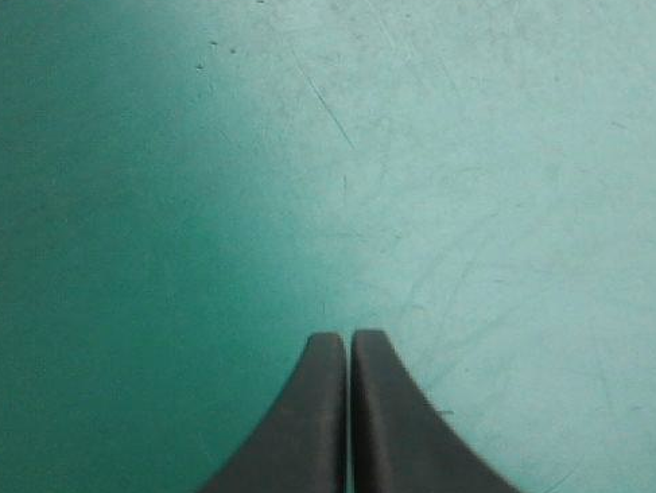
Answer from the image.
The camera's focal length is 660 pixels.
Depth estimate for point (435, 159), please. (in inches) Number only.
10.3
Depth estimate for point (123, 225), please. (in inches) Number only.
10.7
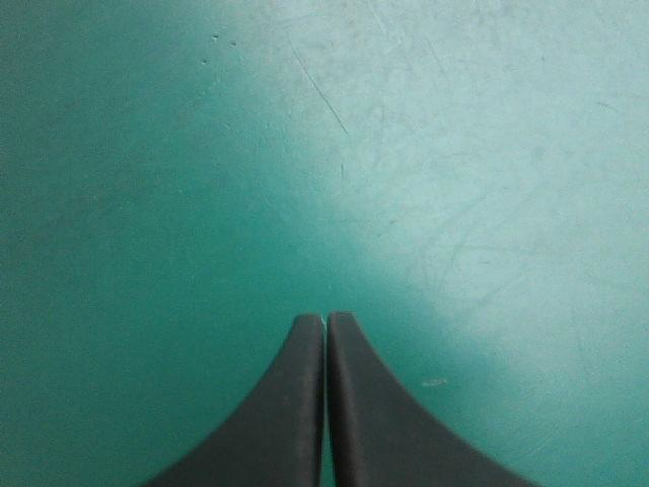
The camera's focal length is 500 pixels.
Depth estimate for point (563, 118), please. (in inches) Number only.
8.3
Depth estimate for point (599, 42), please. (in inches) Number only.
8.3
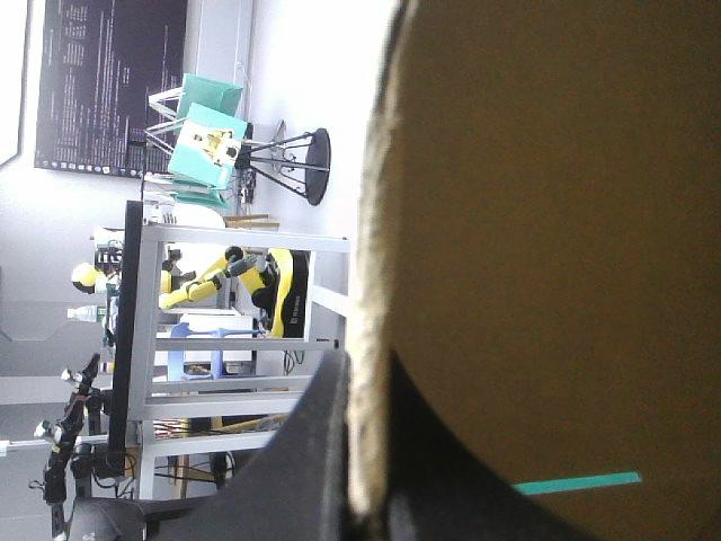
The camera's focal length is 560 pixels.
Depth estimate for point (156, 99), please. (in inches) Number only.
134.4
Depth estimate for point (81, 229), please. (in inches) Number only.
190.5
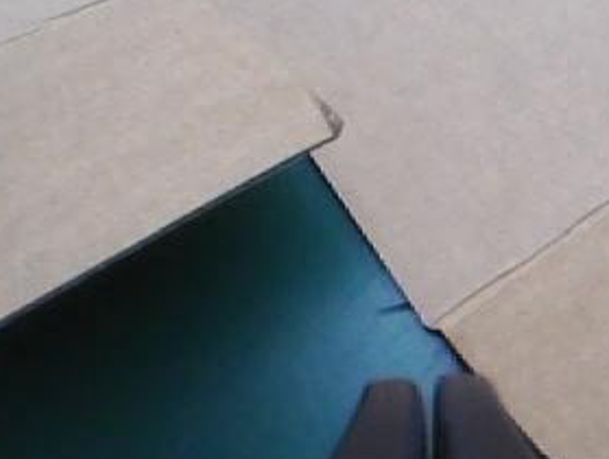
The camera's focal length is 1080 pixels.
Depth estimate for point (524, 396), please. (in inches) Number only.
8.1
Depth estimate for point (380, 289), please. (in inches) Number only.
8.7
